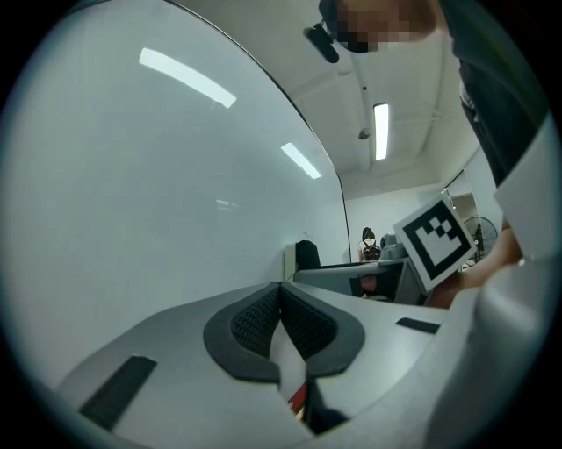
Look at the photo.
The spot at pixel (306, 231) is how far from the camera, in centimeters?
about 27.7 centimeters

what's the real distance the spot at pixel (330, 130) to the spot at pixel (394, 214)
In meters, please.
about 2.524 meters

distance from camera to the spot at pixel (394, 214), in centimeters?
about 271.7 centimeters

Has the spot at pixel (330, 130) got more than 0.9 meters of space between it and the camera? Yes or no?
yes

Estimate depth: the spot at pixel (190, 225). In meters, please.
about 0.098 meters

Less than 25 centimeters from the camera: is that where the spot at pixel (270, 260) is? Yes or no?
yes

